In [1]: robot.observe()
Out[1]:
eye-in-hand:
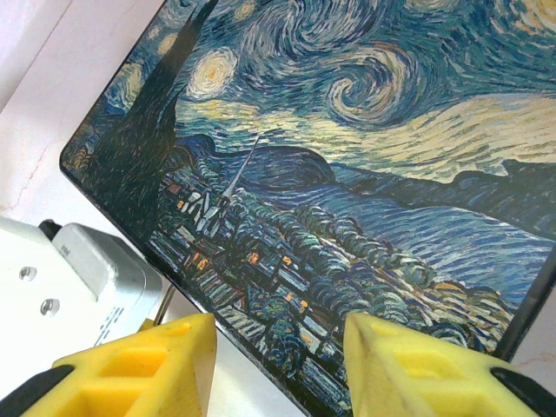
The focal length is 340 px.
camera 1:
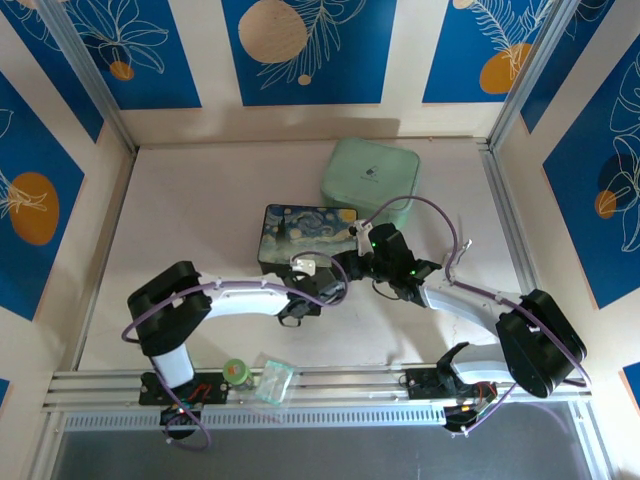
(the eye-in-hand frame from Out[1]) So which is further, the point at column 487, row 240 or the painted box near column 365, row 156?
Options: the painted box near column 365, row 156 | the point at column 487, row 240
the painted box near column 365, row 156
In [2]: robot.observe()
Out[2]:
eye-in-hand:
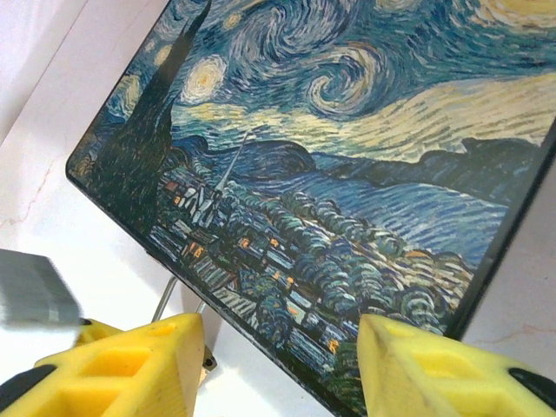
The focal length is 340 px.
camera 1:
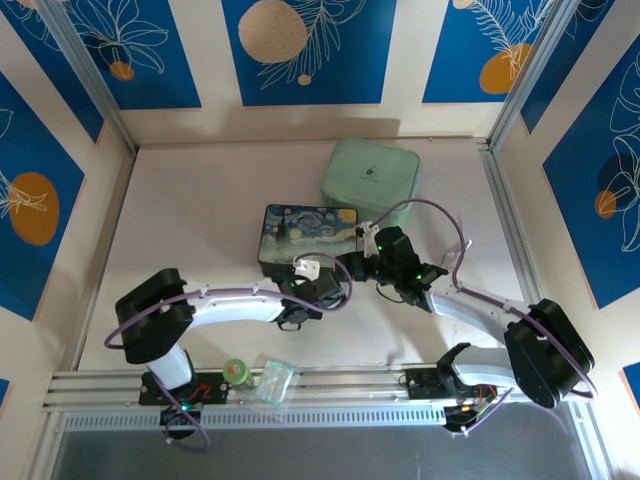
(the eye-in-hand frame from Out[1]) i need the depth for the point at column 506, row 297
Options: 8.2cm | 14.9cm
8.2cm
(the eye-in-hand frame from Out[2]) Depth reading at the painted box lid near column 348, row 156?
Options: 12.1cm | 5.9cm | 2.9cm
12.1cm
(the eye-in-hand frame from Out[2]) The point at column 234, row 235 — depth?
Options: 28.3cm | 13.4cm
13.4cm
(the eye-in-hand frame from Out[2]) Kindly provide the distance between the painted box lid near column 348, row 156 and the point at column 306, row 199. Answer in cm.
2.1cm
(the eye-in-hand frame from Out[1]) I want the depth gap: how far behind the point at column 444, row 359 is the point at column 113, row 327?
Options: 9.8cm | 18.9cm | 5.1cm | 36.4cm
5.1cm
